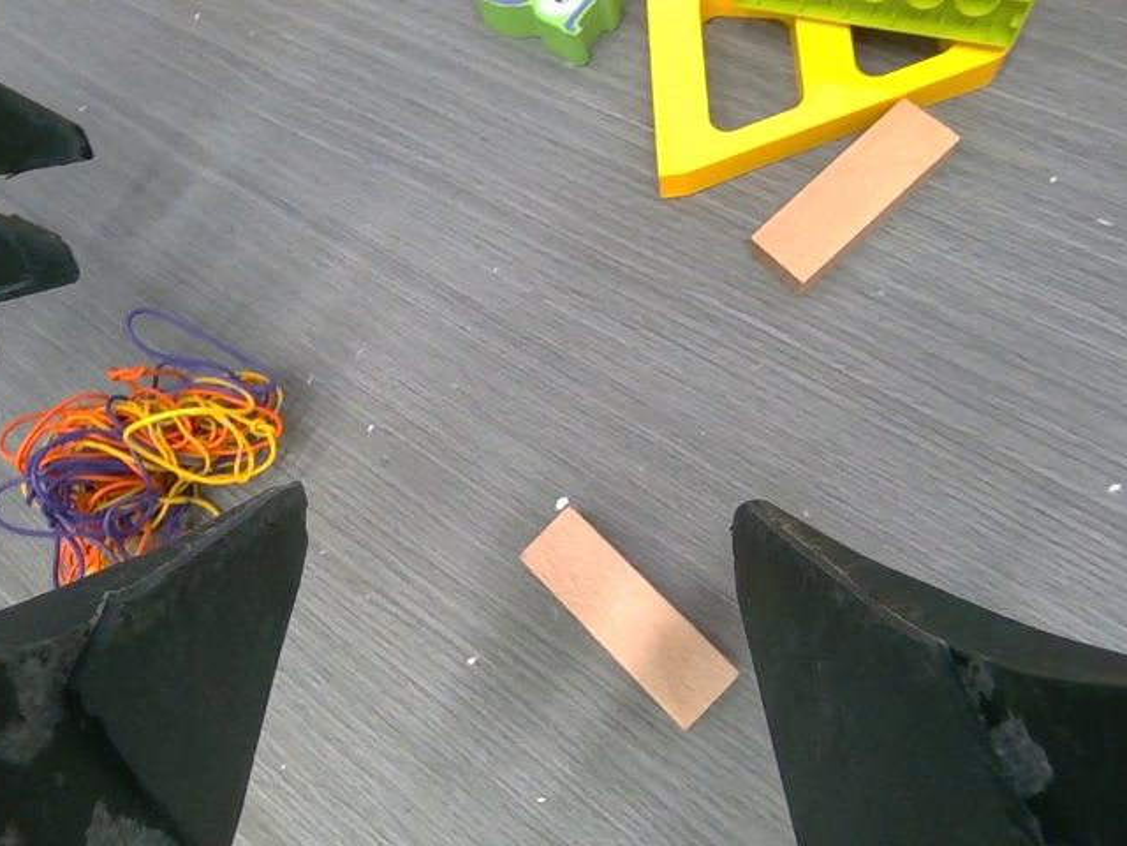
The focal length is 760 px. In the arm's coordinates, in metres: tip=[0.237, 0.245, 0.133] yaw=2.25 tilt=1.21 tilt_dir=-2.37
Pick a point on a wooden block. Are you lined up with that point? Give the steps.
Wooden block: at (627, 615)
Where the gripper would land if lowered straight down: (596, 575)
Error right in the image ≈ 0.010 m
Error up in the image ≈ -0.013 m
Image right, in the arm's axes = (cos(yaw), sin(yaw)) = (cos(2.25), sin(2.25)) = (-0.628, 0.778)
Image up, in the arm's axes = (-sin(yaw), cos(yaw)) = (-0.778, -0.628)
Move = error right × image right + error up × image up = 0.010 × (-0.628, 0.778) + (-0.013) × (-0.778, -0.628) = (0.004, 0.016) m
New position = tip + move = (0.237, 0.245) + (0.004, 0.016) = (0.241, 0.261) m
Distance to move = √(0.004² + 0.016²) = 0.016 m
Lined up (within 0.02 m)? 0.016 < 0.02, so yes
